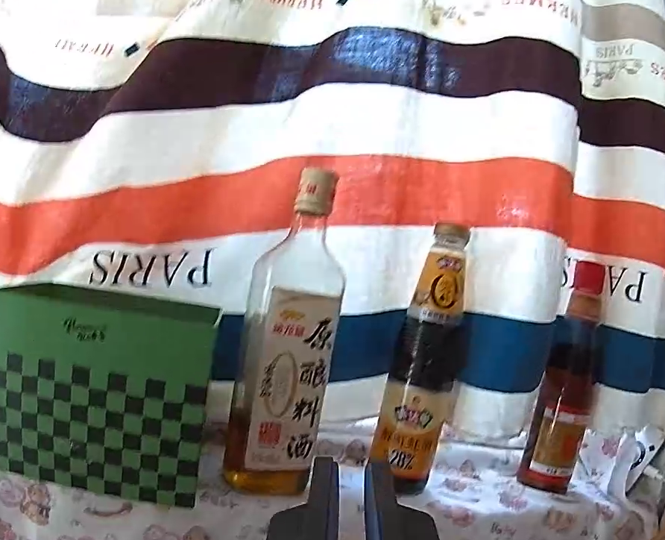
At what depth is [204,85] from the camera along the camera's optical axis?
13.89 inches

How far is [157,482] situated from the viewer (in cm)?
27.3

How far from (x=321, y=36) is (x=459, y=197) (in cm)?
20.4

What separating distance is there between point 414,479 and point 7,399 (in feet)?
1.116

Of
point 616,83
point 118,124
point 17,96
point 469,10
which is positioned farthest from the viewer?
point 616,83

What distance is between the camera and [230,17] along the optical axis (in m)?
0.336

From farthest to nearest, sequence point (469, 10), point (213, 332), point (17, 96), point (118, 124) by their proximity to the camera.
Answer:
1. point (469, 10)
2. point (17, 96)
3. point (118, 124)
4. point (213, 332)

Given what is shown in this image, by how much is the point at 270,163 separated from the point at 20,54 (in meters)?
0.295

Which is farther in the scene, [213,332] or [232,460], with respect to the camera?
[232,460]

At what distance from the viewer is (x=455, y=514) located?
345 mm

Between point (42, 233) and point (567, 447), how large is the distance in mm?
543

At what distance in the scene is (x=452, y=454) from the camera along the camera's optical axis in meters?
0.462

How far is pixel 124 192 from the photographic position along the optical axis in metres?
0.352

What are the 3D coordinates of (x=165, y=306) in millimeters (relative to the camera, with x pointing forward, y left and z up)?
(385, 148, -29)

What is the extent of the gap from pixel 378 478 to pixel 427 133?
0.364m

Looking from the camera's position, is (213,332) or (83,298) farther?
(83,298)

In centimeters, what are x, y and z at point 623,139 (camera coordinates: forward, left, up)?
(43.3, -32.5, 16.4)

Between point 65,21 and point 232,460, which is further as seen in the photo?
point 65,21

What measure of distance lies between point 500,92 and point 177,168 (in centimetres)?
29.4

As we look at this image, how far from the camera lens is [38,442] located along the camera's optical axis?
25.5 centimetres

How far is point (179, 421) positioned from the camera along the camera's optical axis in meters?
0.276

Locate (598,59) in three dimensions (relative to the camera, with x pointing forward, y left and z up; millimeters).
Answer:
(461, -322, 280)

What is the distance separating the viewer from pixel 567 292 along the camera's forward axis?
463mm
